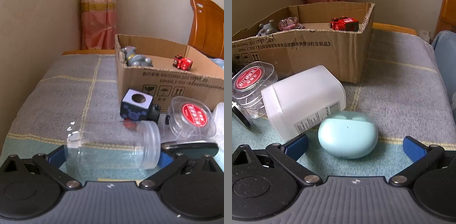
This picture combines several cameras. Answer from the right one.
3.7 cm: is the pale blue earbud case near column 348, row 136 wider than that? Write 1 for yes and 0 for no. 1
I need to know which is nearer the camera, the frosted white container near column 305, row 98 or the cardboard box near column 313, row 51. frosted white container
Which is the far one, the grey figurine near column 265, row 29 or the pale blue earbud case near column 348, row 136? grey figurine
Let me know the depth of the red toy near column 344, row 23. Answer in cm. Digits only. 27.5
